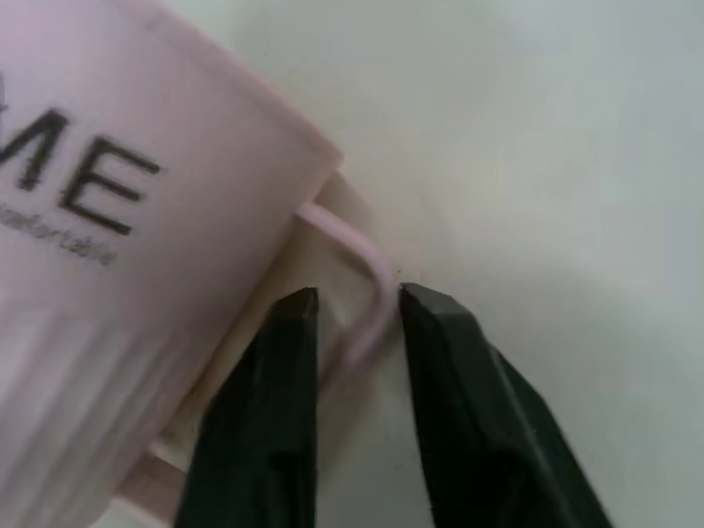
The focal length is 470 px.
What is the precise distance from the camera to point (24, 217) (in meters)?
0.061

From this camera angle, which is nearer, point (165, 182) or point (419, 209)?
point (165, 182)

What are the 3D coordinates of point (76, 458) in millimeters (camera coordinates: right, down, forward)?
(-47, 33, 77)

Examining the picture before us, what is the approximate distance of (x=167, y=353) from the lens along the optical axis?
7.7 centimetres

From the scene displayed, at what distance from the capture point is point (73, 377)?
2.78 inches

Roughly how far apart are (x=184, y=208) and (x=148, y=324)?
2.0 centimetres

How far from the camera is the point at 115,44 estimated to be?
60 millimetres

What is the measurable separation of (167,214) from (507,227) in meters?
0.068

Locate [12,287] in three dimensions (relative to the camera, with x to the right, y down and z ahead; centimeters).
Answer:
(-4.8, 0.3, 6.3)

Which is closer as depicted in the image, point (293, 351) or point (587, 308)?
point (293, 351)

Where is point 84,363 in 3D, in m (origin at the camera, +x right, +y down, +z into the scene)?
(-0.041, 0.015, 0.070)

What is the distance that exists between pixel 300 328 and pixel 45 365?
39 millimetres

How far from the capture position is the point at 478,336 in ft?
0.240

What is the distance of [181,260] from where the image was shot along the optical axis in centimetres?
7.1

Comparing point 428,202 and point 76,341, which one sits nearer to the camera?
point 76,341

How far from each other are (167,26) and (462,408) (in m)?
0.066

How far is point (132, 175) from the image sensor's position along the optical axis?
0.064 m

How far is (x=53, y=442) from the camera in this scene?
7.3 cm

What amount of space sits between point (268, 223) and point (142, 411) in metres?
0.041

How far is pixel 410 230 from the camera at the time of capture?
103mm
